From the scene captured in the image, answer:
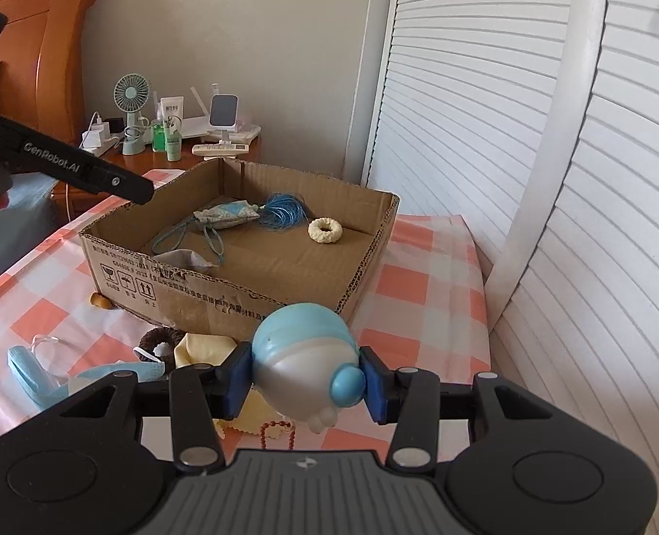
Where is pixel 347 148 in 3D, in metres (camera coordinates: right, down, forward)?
(0.061, -0.378, 1.112)

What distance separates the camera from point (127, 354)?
0.918 feet

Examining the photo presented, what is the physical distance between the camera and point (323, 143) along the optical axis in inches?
43.65

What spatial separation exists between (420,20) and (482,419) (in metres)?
0.872

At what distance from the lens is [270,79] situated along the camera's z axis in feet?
3.147

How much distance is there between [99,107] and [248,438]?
44.02 inches

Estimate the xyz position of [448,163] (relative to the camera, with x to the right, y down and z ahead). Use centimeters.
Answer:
(22.0, -19.1, 62.2)

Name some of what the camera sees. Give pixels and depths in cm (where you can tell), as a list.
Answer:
- yellow cloth [202, 349]: 26.1 cm
- dark scrunchie [159, 337]: 28.2 cm
- light blue mask [52, 378]

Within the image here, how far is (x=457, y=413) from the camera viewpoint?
0.090 metres

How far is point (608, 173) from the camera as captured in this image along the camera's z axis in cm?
24.4

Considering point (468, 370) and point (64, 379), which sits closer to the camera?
point (64, 379)

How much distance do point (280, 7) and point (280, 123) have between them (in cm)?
36.9

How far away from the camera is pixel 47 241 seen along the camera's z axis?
0.397m

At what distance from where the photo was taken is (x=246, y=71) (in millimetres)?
930

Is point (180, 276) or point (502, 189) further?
point (502, 189)

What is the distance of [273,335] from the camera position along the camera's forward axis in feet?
0.406

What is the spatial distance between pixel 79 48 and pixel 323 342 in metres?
1.048

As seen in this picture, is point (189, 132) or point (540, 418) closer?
point (540, 418)
